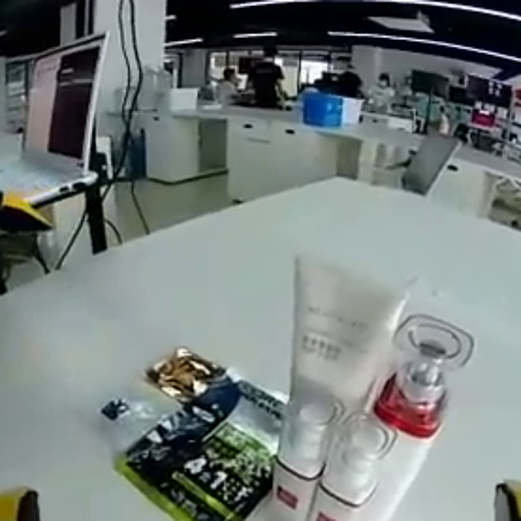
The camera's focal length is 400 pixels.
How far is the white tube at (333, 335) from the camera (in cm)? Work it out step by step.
True size ≈ 5.4 cm
Edges: (293, 326), (392, 350)
Size in the image = √((392 - 293)² + (350 - 326)²) = 102 px
Distance from the camera = focal length · true size / size in the image = 400 · 5.4 / 102 = 21.2 cm
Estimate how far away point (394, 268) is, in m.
0.632
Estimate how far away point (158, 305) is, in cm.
50.1
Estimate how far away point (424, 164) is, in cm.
194.8
